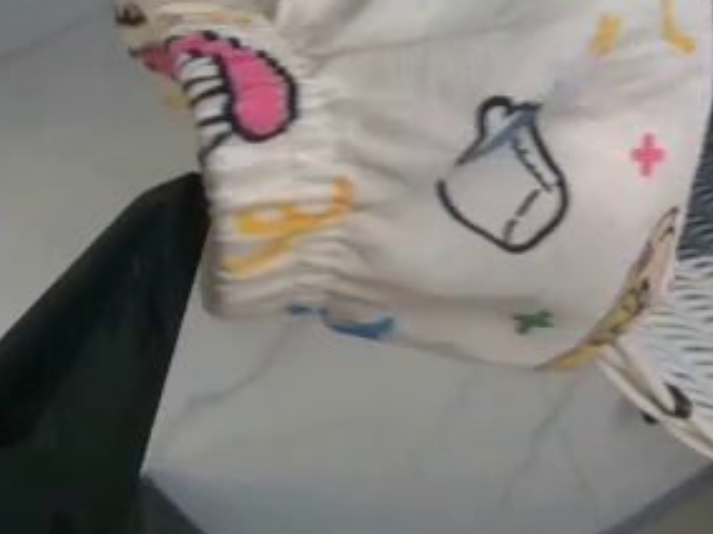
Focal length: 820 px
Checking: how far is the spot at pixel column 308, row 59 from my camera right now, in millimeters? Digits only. 145
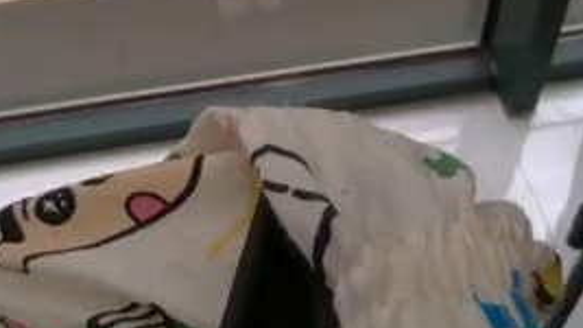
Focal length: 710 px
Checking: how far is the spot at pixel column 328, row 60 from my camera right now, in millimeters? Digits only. 1589
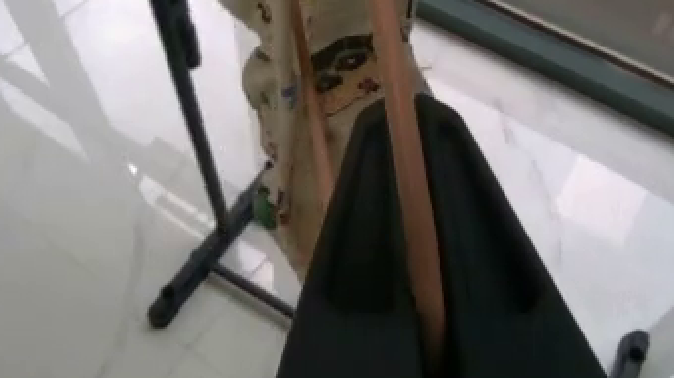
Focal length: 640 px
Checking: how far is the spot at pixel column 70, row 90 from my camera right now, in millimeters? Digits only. 1445
